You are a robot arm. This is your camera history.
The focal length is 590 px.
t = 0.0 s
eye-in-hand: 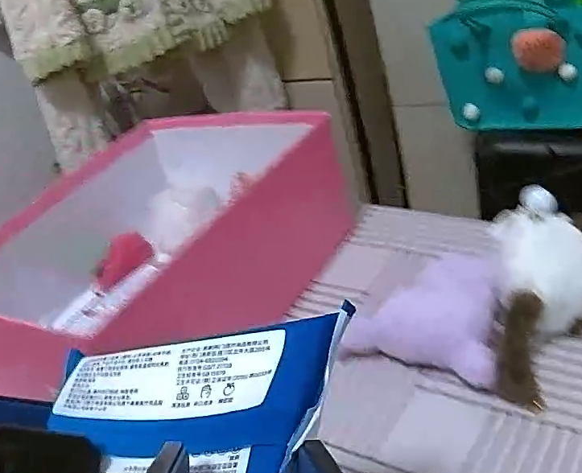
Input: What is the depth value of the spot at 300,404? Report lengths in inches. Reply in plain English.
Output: The camera is 6.0 inches from the spot at 300,404.
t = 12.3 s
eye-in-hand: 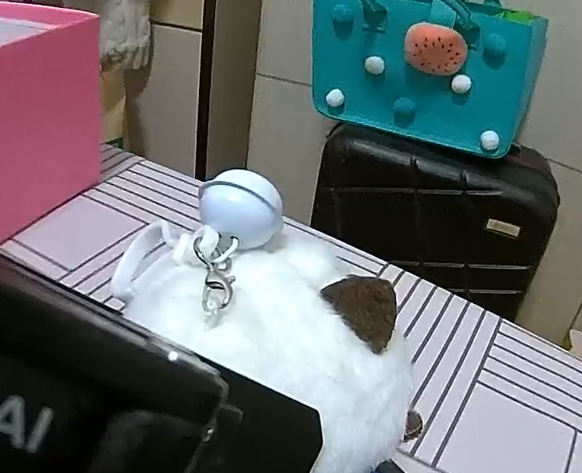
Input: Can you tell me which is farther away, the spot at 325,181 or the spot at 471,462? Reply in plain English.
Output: The farther one is the spot at 325,181.
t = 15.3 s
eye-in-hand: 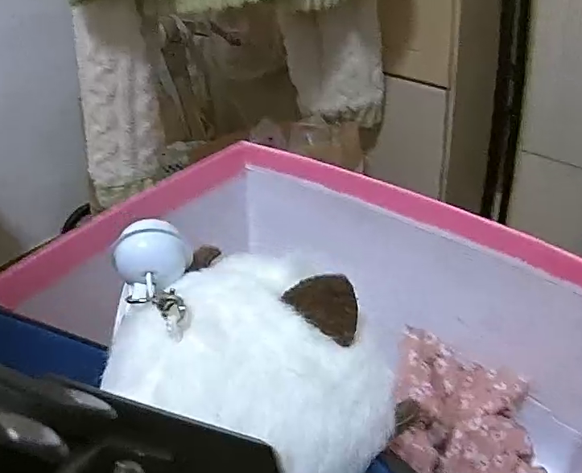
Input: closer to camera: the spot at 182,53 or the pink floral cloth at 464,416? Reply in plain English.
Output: It's the pink floral cloth at 464,416.
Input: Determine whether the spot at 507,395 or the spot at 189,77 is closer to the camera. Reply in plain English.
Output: The spot at 507,395 is nearer.
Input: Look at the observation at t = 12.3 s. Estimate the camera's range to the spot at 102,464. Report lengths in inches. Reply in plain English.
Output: Close to 2.2 inches.
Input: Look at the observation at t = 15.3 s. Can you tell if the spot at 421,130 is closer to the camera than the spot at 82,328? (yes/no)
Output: No.
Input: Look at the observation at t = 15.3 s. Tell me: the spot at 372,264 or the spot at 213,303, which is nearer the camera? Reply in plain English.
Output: The spot at 213,303 is nearer the lens.
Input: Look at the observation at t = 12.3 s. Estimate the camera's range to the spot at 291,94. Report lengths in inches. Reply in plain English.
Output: 42.9 inches.
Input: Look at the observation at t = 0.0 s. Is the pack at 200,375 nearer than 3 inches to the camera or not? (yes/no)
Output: No.
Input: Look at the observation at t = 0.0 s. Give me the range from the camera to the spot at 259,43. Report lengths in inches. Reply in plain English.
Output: Approximately 54.2 inches.
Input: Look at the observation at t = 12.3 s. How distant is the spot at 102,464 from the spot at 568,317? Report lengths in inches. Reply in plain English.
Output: About 45.7 inches, straight-line.
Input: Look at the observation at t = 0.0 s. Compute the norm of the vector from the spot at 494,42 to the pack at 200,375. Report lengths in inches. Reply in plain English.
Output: It's about 34.3 inches.
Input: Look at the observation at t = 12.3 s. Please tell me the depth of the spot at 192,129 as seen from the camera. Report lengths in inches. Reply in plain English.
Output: I'd estimate 52.5 inches.
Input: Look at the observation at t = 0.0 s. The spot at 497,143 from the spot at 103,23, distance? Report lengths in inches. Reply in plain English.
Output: It comes to 28.8 inches.
